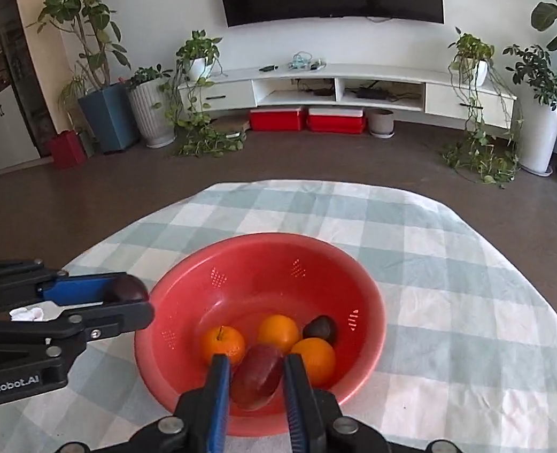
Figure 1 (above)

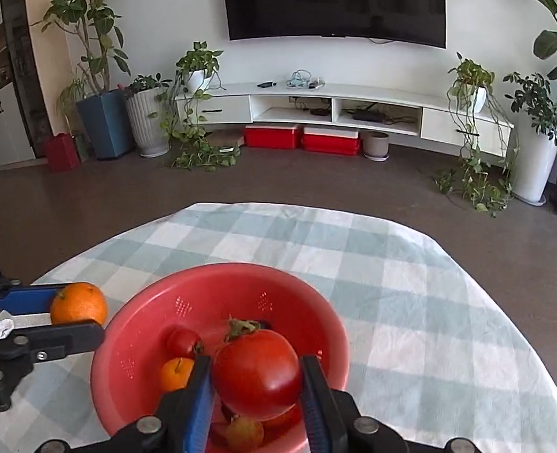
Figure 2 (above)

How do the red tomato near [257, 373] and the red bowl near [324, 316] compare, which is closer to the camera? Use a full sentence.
Checking the red tomato near [257, 373] against the red bowl near [324, 316], the one with less depth is the red tomato.
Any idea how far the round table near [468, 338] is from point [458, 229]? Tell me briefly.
Straight-line distance, the round table near [468, 338] to point [458, 229]: 4.0ft.
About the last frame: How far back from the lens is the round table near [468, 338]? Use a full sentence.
In camera coordinates, the round table near [468, 338] has a depth of 0.9ft.
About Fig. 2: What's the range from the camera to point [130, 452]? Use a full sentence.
The distance from the camera to point [130, 452] is 0.2ft.
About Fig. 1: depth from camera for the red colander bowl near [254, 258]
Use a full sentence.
In camera coordinates, the red colander bowl near [254, 258] has a depth of 1.0ft.
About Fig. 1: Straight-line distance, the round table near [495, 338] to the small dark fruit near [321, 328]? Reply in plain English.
Straight-line distance, the round table near [495, 338] to the small dark fruit near [321, 328]: 0.6ft.
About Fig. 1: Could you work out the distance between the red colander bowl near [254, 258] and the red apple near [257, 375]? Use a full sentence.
The red apple near [257, 375] lies at a distance from the red colander bowl near [254, 258] of about 0.7ft.
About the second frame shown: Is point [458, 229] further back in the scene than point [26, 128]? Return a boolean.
False
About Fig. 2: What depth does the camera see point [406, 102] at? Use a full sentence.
Point [406, 102] sits 5.3ft from the camera.
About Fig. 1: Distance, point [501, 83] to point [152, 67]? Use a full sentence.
The real-world distance between point [501, 83] and point [152, 67] is approximately 7.7ft.
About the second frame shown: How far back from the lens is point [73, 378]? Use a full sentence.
Relative to the camera, point [73, 378] sits at a depth of 0.8ft.
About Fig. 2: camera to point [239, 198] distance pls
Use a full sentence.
Looking through the camera, point [239, 198] is about 5.2ft away.
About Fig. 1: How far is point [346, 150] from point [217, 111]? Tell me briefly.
Straight-line distance, point [346, 150] to point [217, 111]: 3.1ft.
